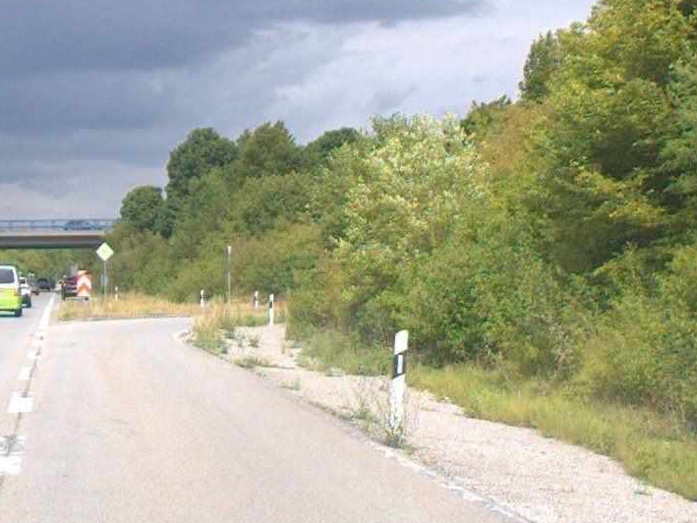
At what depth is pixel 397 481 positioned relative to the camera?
11941 mm

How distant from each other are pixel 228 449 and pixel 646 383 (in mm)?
7276

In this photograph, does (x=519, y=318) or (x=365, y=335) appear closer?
(x=519, y=318)

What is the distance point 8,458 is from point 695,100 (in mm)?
11438

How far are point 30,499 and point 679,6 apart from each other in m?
15.2

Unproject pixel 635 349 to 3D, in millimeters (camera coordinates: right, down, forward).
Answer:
(3394, 1003, 19571)

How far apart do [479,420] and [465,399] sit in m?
3.54

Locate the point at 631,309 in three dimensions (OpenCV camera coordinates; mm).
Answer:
(3510, 569, 20546)

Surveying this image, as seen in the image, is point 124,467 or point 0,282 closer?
point 124,467

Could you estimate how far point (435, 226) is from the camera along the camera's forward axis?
3293cm

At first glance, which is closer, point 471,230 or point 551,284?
point 551,284

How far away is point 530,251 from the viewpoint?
2738cm

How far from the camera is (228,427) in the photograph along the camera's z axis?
15749 mm

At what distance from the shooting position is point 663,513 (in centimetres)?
1141

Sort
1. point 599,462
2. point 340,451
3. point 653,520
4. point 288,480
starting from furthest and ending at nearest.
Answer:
point 599,462
point 340,451
point 288,480
point 653,520

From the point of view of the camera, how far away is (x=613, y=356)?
68.5 feet

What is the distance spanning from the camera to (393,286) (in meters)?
32.7

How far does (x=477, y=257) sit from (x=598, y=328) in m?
4.63

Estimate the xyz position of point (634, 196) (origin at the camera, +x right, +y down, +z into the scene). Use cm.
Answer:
(386, -84, 2238)

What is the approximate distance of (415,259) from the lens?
32440mm

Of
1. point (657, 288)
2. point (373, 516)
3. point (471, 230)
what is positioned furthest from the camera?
point (471, 230)

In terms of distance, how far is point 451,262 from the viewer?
93.2 ft

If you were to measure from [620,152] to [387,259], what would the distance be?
29.8 feet
